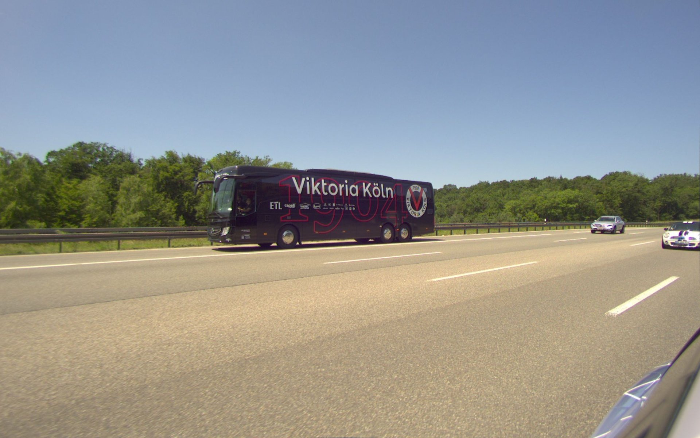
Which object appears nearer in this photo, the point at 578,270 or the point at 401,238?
the point at 578,270

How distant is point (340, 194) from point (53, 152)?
89198mm

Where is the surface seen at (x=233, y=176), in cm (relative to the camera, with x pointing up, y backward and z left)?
(142, -1398, 432)

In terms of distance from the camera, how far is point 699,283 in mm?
8374

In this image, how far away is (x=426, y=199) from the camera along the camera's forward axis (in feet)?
70.3

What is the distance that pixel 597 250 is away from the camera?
1618 centimetres

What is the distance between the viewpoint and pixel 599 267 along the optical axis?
424 inches

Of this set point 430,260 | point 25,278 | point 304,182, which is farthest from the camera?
point 304,182

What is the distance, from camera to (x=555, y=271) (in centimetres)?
996

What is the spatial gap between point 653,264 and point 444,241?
9783 mm

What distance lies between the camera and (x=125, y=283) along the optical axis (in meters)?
7.57

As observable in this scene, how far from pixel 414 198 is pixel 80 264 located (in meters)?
15.8

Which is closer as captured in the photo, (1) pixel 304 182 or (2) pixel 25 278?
(2) pixel 25 278

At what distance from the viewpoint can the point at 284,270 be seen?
956cm

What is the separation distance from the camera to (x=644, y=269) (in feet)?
34.9

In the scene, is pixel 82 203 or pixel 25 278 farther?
pixel 82 203

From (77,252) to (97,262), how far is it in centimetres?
545

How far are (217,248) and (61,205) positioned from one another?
36722 mm

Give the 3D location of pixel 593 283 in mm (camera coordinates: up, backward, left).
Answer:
(-1494, -8265, -5675)

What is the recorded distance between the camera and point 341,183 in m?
19.9

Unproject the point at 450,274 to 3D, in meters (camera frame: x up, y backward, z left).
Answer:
(-1.46, -9.22, -2.69)

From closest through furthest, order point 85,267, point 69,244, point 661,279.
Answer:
point 661,279
point 85,267
point 69,244

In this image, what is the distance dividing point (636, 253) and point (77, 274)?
19968mm
